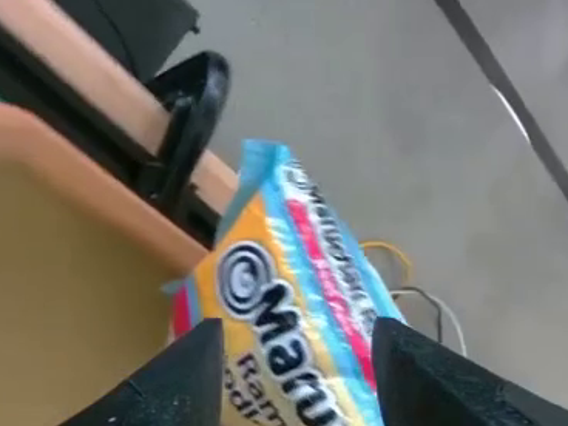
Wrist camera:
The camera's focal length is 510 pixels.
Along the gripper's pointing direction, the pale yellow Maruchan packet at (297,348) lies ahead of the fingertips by 4.3 centimeters.
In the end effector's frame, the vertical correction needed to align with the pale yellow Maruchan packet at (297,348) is 2.5 centimeters down.
